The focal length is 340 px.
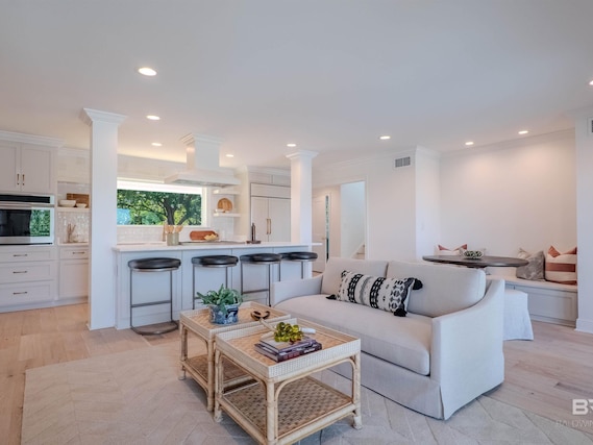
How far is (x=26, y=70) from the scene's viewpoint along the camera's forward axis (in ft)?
9.49

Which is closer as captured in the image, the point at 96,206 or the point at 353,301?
the point at 353,301

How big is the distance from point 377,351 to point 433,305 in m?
0.65

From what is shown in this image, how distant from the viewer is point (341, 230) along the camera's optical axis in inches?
315

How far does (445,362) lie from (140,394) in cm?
203

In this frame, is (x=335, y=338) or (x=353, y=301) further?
(x=353, y=301)

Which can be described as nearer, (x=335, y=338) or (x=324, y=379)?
(x=335, y=338)

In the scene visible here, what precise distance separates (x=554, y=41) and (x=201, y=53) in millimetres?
2514

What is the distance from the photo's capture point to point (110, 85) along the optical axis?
3189 millimetres

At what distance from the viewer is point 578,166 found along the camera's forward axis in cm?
376

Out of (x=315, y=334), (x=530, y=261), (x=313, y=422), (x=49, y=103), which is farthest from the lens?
(x=530, y=261)

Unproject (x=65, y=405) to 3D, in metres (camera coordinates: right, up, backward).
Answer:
(-1.48, -1.18, -2.27)

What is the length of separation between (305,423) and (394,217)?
4.51m

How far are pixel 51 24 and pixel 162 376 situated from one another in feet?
8.34

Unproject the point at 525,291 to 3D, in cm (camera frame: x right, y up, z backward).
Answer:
(289, -87, -423)

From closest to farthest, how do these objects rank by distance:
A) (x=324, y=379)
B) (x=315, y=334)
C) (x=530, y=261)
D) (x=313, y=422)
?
(x=313, y=422), (x=315, y=334), (x=324, y=379), (x=530, y=261)

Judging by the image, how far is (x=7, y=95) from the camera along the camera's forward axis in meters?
3.44

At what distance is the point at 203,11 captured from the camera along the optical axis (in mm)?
2082

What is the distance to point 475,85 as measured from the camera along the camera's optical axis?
310cm

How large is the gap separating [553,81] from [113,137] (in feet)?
14.9

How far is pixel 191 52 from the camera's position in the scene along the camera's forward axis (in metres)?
2.57

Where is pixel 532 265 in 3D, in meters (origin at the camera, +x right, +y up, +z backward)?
(3.11, -0.56, -4.43)

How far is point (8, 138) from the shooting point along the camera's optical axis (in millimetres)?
4879
